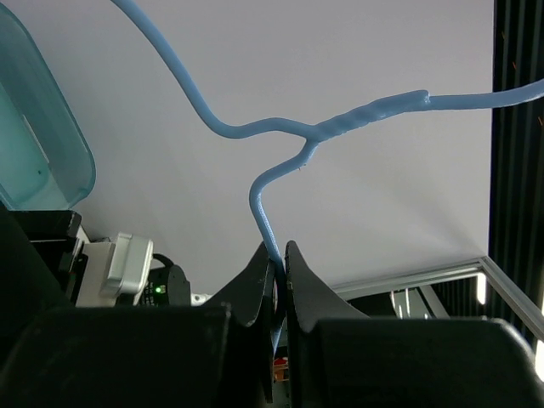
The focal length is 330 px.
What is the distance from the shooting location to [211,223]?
0.809 meters

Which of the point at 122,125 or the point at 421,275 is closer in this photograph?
the point at 122,125

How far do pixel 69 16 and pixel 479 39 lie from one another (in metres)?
0.776

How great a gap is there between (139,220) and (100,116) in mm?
255

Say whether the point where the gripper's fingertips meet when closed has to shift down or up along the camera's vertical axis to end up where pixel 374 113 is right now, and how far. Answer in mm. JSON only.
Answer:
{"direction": "up", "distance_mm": 50}

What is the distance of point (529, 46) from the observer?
2133mm

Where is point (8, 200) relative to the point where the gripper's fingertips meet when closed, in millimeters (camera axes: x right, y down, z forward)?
(-408, -26, 349)

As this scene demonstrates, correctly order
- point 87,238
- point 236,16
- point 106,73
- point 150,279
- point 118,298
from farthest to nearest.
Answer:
point 87,238 → point 106,73 → point 236,16 → point 150,279 → point 118,298

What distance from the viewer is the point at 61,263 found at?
0.800 ft

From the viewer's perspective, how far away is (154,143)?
720mm

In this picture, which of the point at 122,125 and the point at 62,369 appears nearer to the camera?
the point at 62,369

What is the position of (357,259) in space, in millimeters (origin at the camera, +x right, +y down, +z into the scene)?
(207, 141, 848)

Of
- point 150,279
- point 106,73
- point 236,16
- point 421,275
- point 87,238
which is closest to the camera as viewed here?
point 150,279

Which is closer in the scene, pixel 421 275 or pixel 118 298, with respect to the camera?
pixel 118 298

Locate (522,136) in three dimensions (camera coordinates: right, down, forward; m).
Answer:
(1.784, -0.494, 2.381)

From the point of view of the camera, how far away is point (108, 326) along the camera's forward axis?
0.108 feet

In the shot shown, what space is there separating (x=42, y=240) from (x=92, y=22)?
557 millimetres

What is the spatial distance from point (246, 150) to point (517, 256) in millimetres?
2920

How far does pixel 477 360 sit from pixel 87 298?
0.265 meters

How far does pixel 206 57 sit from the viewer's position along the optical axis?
0.642 metres

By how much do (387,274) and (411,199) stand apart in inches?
8.69

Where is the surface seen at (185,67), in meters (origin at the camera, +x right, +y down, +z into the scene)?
(-0.178, -0.269, 0.649)

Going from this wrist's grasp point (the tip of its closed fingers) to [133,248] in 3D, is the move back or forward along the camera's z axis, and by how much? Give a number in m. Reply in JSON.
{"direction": "forward", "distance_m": 0.087}

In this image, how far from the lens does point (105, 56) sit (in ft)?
2.115

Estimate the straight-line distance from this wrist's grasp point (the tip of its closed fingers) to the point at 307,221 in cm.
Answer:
65.5

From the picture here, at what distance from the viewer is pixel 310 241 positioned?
0.826 metres

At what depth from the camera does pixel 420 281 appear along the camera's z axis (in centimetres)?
85.1
